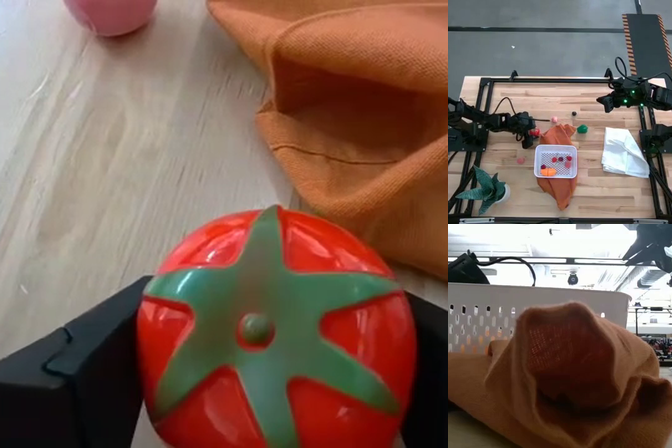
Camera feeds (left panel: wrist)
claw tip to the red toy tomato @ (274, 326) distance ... 4.1 centimeters.
